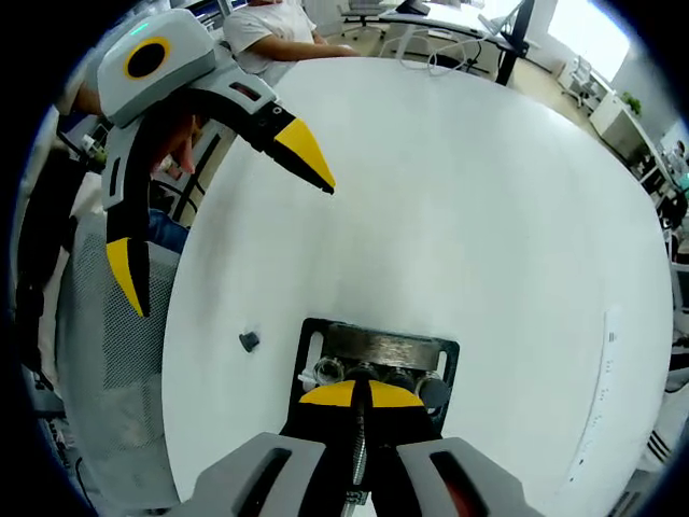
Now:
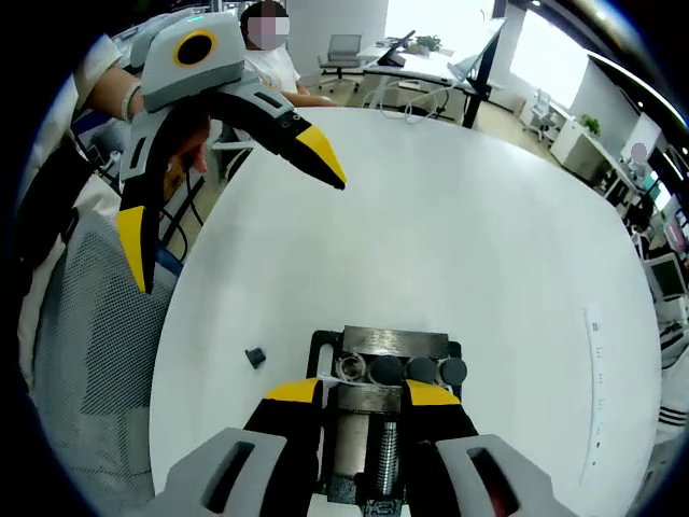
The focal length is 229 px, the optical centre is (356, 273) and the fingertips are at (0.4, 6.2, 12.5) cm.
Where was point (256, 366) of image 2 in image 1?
[249, 350]
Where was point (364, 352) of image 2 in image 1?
[346, 356]
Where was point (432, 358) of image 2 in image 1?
[418, 370]
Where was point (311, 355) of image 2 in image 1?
[301, 344]
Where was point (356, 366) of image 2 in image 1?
[335, 372]
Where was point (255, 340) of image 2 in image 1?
[252, 324]
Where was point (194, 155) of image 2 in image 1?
[181, 152]
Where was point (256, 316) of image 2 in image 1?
[252, 299]
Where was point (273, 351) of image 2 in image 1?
[267, 336]
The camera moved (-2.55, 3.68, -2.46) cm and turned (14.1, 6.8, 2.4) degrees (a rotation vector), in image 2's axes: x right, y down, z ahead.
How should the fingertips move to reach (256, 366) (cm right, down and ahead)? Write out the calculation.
Match in image 1: (249, 350)
Lens distortion: large, but it mostly cancels out here
With the camera's turn undone = (249, 350) rotated by (-14.1, -6.8, -2.4) degrees = (201, 435)
Shift in y = 435 - 366 = 69 px
Pixels from centre = 435 - 273 = 162 px
Depth = (focal length * move down - pixels from centre * move ahead) / shift = (229 * 3.68 - 162 * (-2.46)) / 69 = (842.72 - (-398.52)) / 69 = 1241.24 / 69 = 18.0 cm
Right of the camera ≈ -9.0 cm
Down from the camera ≈ 8.4 cm
Offset = (right, down, depth) - fingertips = (-9.0, 8.4, 18.0) - (0.4, 6.2, 12.5) = (-9.4, 2.2, 5.5) cm
Would closing now pinch that exact spot? no
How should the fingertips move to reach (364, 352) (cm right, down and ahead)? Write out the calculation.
Match in image 1: (346, 356)
Lens distortion: small
With the camera's turn undone = (346, 356) rotated by (-14.1, -6.8, -2.4) degrees = (320, 430)
Shift in y = 430 - 352 = 78 px
Pixels from centre = 430 - 273 = 157 px
Depth = (focal length * move down - pixels from centre * move ahead) / shift = (229 * 3.68 - 157 * (-2.46)) / 78 = (842.72 - (-386.22)) / 78 = 1228.94 / 78 = 15.8 cm
Right of the camera ≈ 0.6 cm
Down from the camera ≈ 5.7 cm
Offset = (right, down, depth) - fingertips = (0.6, 5.7, 15.8) - (0.4, 6.2, 12.5) = (0.2, -0.5, 3.3) cm
Would closing now pinch that exact spot? no
